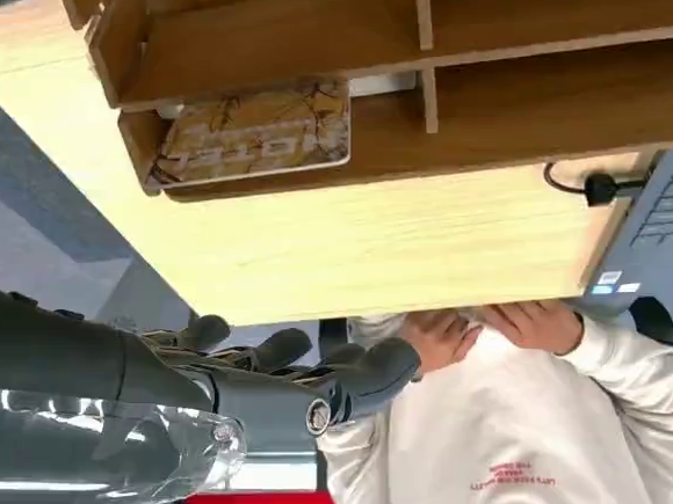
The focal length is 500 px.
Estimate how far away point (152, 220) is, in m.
0.455
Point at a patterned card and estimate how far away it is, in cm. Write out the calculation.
Position in the image: (275, 132)
Opposite edges: (162, 145), (350, 120)
Size in pixels = sqrt((350 - 162)^2 + (145 - 120)^2) = 190 px
Actual size ≈ 5.5 cm
Distance = focal length * actual size / size in pixels = 500 * 5.5 / 190 = 14.5 cm
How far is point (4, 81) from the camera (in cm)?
32.2
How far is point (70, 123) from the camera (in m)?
0.353
